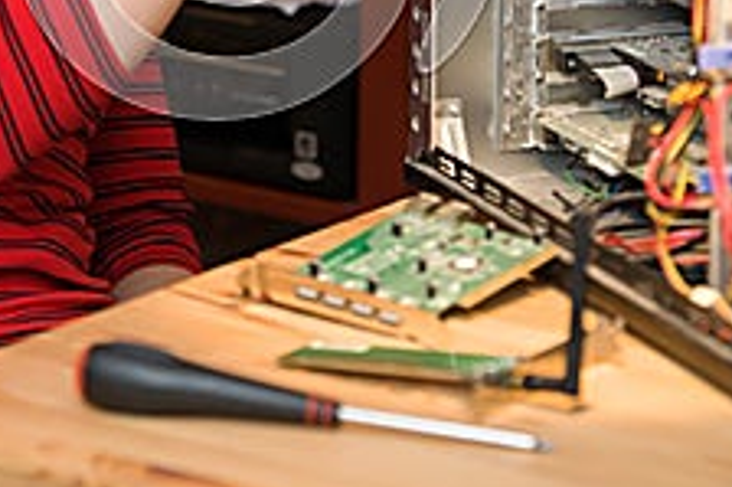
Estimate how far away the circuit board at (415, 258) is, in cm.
123.1
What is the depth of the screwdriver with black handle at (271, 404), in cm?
107.2
